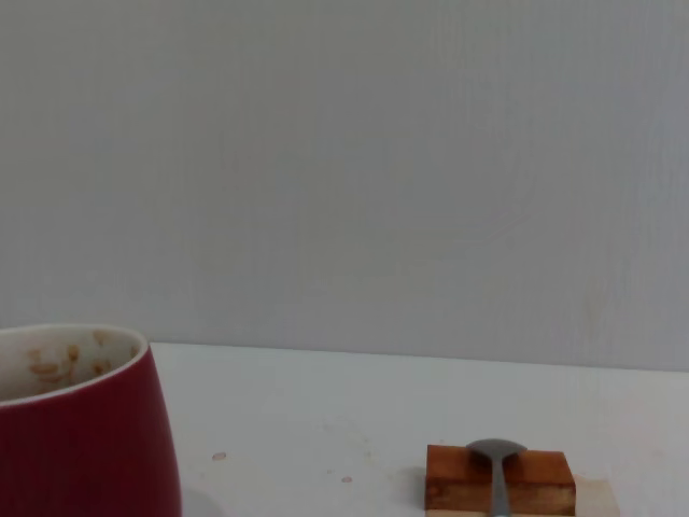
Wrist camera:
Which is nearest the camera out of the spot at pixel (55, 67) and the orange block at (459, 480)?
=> the orange block at (459, 480)
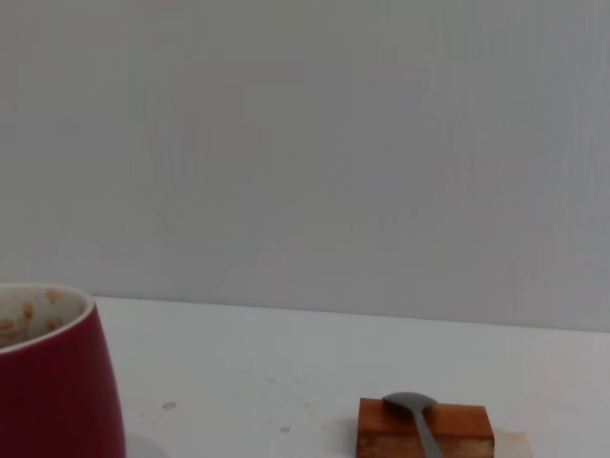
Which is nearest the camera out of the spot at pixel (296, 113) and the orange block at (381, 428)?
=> the orange block at (381, 428)
